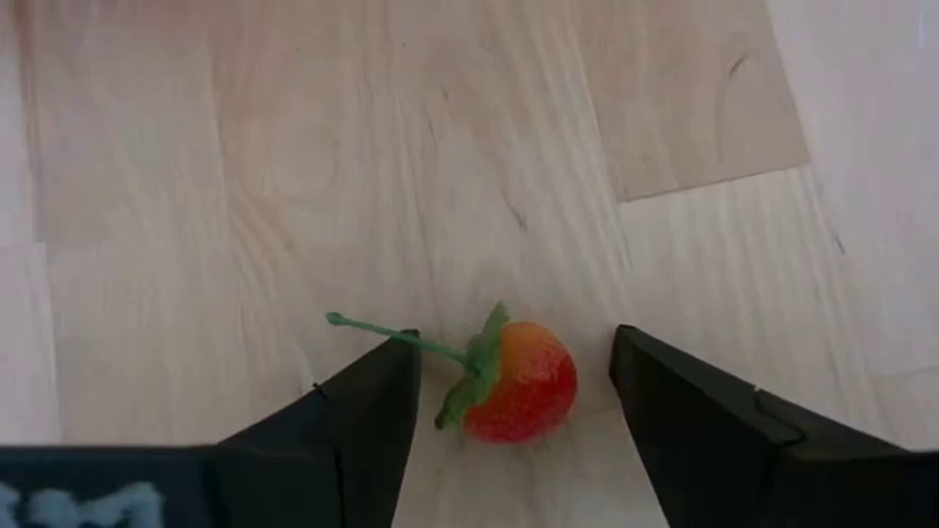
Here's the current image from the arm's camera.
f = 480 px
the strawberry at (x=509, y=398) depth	9.6 cm
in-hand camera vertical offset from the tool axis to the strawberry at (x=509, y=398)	0.3 cm down
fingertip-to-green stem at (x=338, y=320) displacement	4.0 cm left; 0.7 cm up; 0.0 cm back
